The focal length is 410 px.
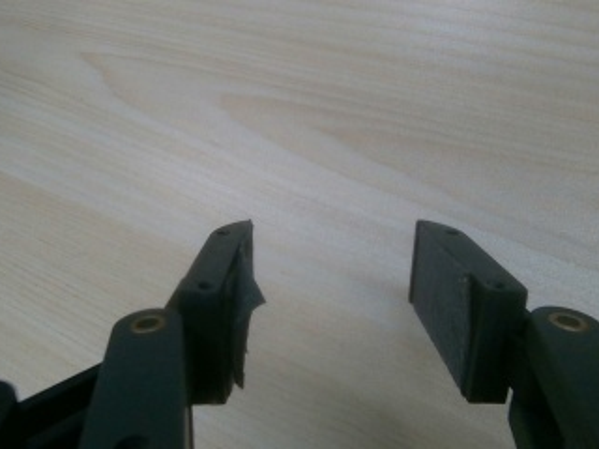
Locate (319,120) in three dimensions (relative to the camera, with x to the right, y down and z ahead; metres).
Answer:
(0.008, -0.042, 0.165)

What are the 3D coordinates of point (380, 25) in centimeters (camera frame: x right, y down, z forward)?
(3.5, -8.5, 17.3)

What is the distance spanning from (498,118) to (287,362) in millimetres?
117

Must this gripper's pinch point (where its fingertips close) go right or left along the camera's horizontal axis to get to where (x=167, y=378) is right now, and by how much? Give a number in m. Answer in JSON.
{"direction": "left", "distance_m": 0.026}

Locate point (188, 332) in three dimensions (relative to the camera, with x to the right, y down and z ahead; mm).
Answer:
(-20, 19, 71)

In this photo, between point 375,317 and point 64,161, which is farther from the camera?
point 64,161

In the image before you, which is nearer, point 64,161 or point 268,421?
point 268,421

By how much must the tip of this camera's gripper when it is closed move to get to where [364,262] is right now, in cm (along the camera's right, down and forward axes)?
(1.5, 0.7, 3.1)

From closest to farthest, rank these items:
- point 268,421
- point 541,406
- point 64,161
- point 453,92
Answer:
point 541,406, point 268,421, point 453,92, point 64,161

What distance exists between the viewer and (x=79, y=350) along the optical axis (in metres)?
0.16

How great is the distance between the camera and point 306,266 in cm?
14.8

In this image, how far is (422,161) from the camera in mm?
151

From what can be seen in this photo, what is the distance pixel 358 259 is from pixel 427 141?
5.2 cm

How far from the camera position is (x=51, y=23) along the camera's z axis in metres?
0.22

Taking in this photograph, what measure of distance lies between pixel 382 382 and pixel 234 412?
2.00 inches

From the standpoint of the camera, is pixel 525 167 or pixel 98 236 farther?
pixel 98 236

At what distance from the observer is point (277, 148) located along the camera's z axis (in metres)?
0.17

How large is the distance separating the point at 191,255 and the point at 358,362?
74mm

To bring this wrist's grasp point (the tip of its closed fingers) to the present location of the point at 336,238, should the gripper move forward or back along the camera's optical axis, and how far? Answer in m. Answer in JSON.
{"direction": "forward", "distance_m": 0.036}

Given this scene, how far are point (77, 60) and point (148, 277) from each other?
12.4 cm

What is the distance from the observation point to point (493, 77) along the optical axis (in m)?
0.15

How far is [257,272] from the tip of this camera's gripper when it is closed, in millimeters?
46

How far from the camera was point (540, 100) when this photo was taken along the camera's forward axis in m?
0.15

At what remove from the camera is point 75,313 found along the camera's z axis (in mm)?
161

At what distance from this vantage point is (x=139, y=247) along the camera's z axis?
0.16 meters

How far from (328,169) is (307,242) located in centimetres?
3.0

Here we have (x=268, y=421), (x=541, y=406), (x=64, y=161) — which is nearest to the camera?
(x=541, y=406)
